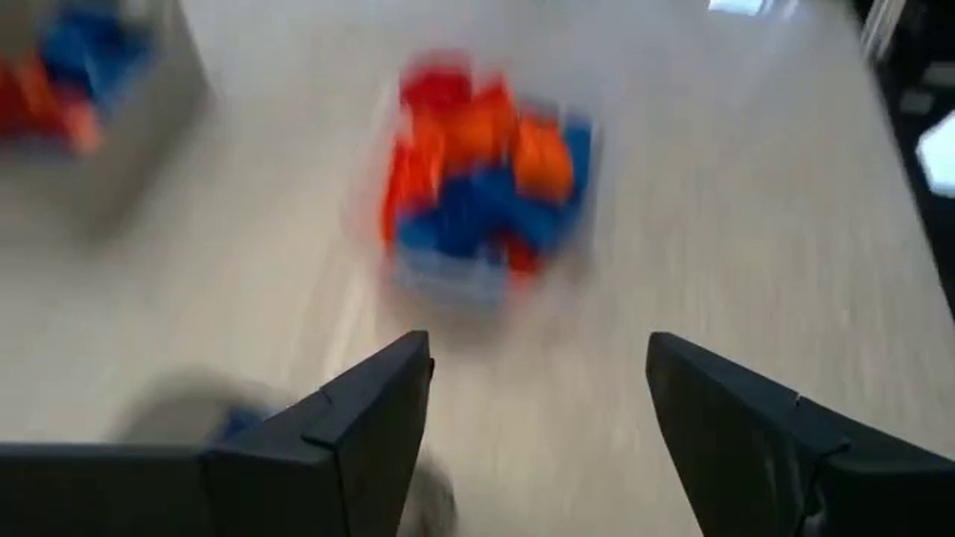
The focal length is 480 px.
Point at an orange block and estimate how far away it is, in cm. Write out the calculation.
Position in the image: (542, 154)
Edges: (514, 161), (572, 161)
Span in pixels = 572 − 514 = 58 px
Real span ≈ 3.9 cm
Depth = focal length × real span ÷ span in pixels = 480 × 3.9 ÷ 58 = 32.3 cm
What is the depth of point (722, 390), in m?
0.075
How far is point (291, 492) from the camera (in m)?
0.049
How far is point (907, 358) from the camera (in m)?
0.332
